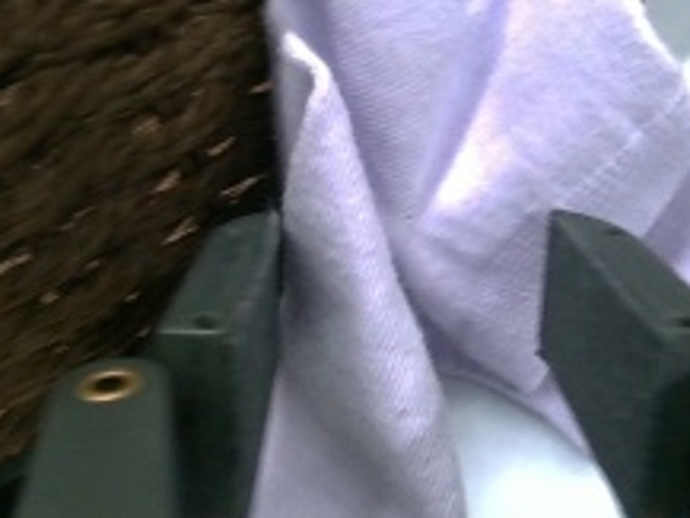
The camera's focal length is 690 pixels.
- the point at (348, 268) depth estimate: 0.089 meters.
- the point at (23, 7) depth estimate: 0.078 meters.
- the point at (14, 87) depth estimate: 0.083 meters.
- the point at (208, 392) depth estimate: 0.072 meters.
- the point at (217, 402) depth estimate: 0.072 meters.
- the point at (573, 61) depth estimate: 0.114 meters.
